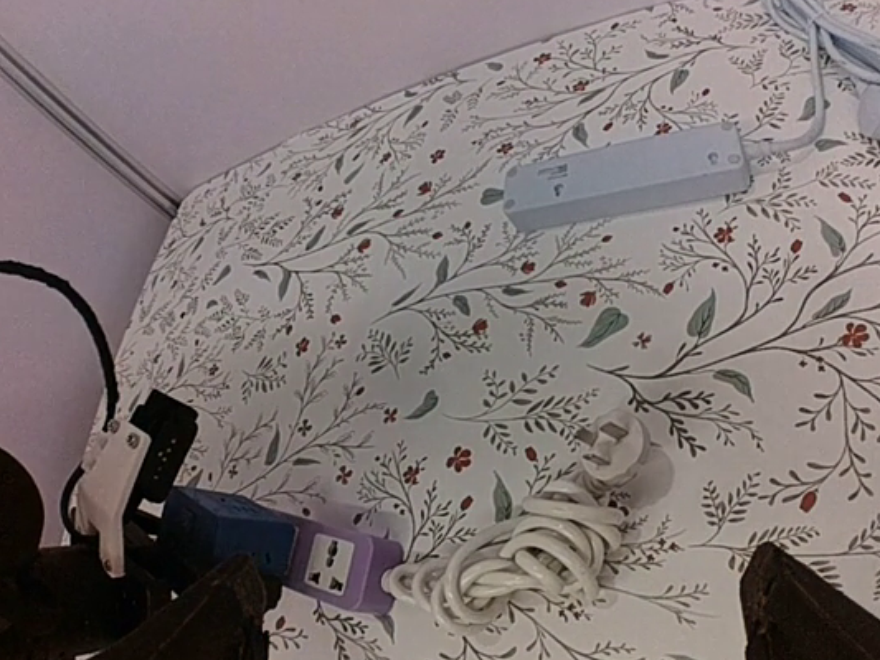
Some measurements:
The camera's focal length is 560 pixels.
Prompt: Is the purple power strip at (337, 566)'s pixel column index in the image higher than the grey power strip at (689, 165)'s?
Response: no

Prompt: Suppose the picture is shown in a mirror. Does the grey power strip at (689, 165) then appear on the left?
Response: yes

Prompt: After a horizontal flip of this photo, the gripper would be on which side of the purple power strip at (337, 566): left or right?
Response: left

